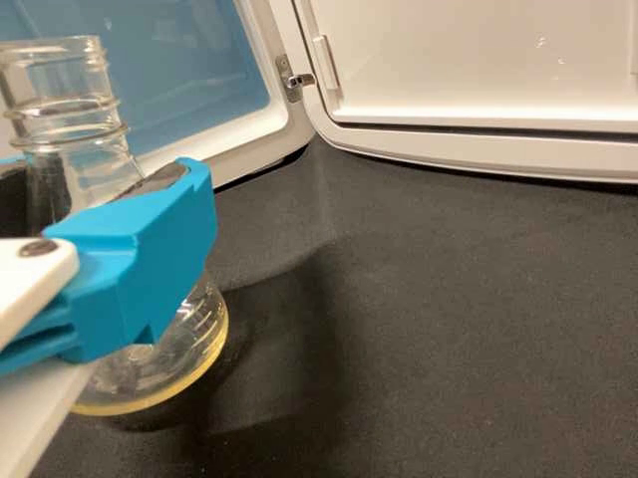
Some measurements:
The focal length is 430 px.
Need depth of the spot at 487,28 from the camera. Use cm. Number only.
20.1
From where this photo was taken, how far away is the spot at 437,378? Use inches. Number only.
5.9
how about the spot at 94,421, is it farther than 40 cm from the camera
no
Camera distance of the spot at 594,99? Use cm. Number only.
18.3
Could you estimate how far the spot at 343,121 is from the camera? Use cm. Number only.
31.5
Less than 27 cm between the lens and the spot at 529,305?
yes
